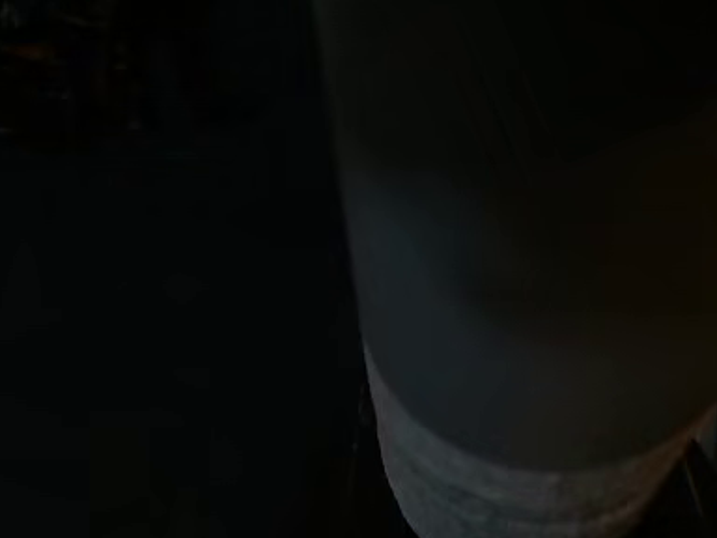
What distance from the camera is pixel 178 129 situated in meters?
0.635

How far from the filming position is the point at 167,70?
62.6cm

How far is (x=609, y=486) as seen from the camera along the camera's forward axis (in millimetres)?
56

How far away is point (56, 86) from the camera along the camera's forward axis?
60.8 cm

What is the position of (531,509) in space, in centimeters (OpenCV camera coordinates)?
(1.3, 1.9, 5.8)

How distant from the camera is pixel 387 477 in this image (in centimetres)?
6.8

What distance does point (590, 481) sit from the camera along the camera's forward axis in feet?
0.181

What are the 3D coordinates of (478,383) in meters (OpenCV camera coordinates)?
(0.009, 0.008, 0.054)

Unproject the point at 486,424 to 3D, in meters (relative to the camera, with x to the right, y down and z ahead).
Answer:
(0.009, 0.011, 0.054)

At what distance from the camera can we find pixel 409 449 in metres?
0.061

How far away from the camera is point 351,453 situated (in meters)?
0.073

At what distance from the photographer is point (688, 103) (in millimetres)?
72
